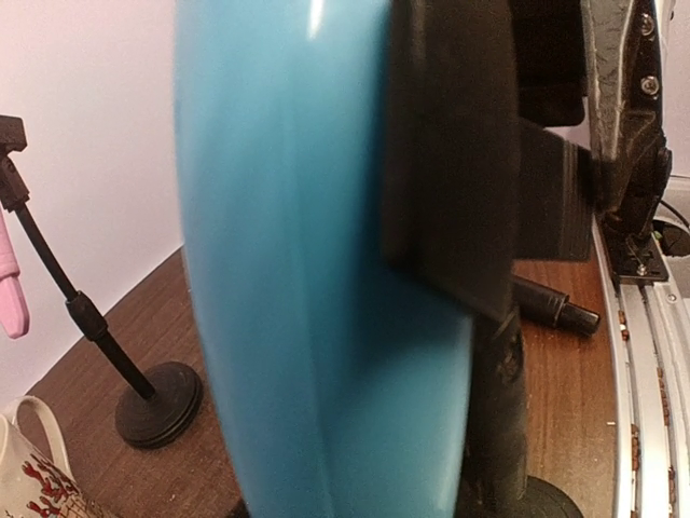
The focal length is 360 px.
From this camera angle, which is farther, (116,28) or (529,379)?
(116,28)

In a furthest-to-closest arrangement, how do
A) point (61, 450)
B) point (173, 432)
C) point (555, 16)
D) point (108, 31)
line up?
point (108, 31) → point (173, 432) → point (61, 450) → point (555, 16)

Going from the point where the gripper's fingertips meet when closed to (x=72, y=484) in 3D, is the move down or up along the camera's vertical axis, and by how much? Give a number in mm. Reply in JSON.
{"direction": "down", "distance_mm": 109}

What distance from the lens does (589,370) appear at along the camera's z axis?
24.9cm

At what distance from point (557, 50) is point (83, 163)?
0.69 meters

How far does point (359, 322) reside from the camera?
0.04 metres

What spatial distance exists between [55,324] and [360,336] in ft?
2.15

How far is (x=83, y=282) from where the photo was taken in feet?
1.69

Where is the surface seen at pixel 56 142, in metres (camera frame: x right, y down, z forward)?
(-0.505, -0.215, 0.447)

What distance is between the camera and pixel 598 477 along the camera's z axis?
17.7 centimetres

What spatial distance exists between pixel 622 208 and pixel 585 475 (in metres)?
0.30

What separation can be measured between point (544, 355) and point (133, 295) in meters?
0.62

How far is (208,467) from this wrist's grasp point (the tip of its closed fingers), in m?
0.24

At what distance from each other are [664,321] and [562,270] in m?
0.13

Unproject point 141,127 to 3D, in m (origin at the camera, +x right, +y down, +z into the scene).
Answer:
(-0.421, -0.281, 0.598)

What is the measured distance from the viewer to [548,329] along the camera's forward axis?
297 mm

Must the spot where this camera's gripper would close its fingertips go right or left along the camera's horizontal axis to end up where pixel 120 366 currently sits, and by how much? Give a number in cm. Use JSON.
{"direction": "left", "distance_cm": 22.0}

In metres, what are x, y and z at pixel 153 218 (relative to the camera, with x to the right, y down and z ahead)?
(-0.400, -0.102, 0.644)

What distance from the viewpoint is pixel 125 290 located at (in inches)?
23.30

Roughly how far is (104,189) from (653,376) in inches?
31.71

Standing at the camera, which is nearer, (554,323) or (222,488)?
(222,488)

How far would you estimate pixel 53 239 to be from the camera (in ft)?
1.51

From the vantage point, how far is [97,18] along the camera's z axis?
0.46 metres

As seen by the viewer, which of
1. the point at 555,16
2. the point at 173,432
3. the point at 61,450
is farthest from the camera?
the point at 173,432

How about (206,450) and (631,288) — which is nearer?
(206,450)

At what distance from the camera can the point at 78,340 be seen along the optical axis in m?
0.48

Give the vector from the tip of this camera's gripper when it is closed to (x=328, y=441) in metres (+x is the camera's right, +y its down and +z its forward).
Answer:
(-0.005, -0.028, -0.045)
